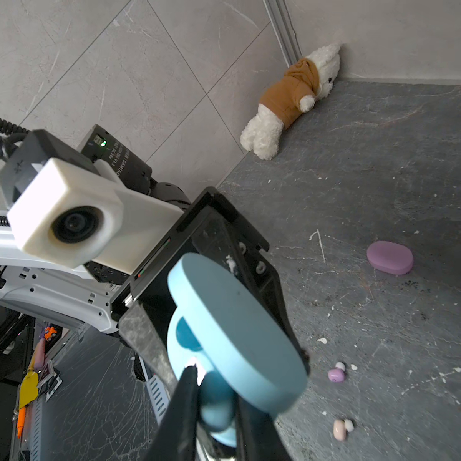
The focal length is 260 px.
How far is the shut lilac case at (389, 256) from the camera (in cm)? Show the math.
True size ≈ 4.4 cm
Opposite edges: (386, 272), (393, 242)
Size in pixels = sqrt((393 - 386)^2 + (272 - 242)^2) = 31 px
Depth = focal length * true size / size in pixels = 260 * 4.4 / 31 = 36.9 cm
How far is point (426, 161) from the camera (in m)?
0.45
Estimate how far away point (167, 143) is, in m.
0.73
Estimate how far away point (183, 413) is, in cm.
7.1
